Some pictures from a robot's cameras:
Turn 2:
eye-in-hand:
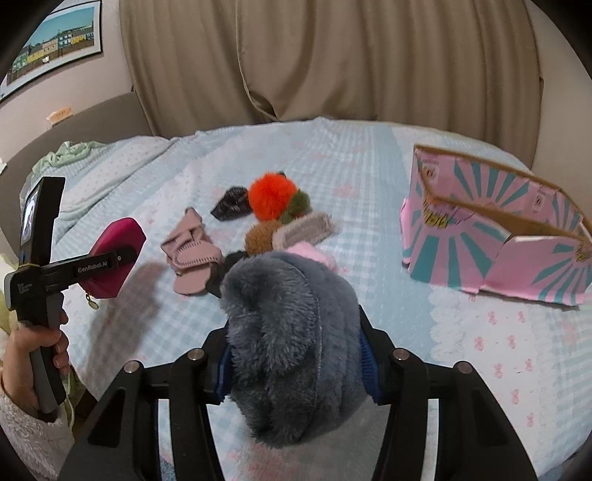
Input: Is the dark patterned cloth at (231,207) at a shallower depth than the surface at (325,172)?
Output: Yes
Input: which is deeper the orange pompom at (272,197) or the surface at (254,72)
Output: The surface at (254,72)
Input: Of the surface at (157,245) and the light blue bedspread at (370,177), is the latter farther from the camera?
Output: Yes
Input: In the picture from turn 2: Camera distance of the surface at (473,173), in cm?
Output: 24.9 centimeters
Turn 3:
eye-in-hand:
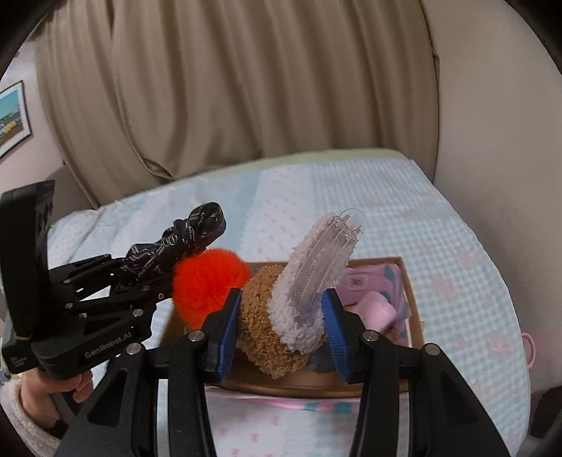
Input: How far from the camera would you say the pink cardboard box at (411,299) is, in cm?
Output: 20.6 centimeters
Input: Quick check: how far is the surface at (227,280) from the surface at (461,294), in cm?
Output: 37.8 centimeters
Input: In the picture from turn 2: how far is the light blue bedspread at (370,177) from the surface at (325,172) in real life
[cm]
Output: 9.0 centimeters
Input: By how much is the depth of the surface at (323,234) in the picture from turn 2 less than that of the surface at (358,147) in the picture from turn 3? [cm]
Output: 55.6 centimeters
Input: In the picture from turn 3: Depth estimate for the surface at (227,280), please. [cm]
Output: 14.8 centimeters
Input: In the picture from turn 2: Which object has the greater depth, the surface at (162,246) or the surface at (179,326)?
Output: The surface at (162,246)
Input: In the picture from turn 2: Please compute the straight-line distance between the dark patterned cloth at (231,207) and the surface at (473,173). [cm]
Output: 37.8 centimeters
